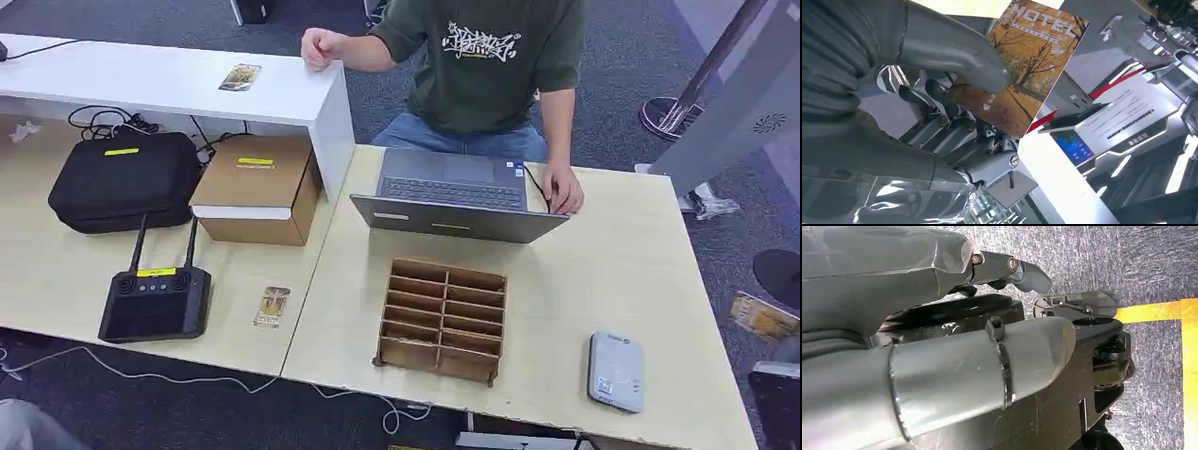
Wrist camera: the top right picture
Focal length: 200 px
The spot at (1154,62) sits two hundred sixty-six centimetres from the camera.
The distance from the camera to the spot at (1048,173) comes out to three hundred thirty-four centimetres.
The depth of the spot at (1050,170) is three hundred thirty-nine centimetres.
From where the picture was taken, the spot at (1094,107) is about one hundred thirty-one centimetres away.
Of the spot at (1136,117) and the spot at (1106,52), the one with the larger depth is the spot at (1136,117).
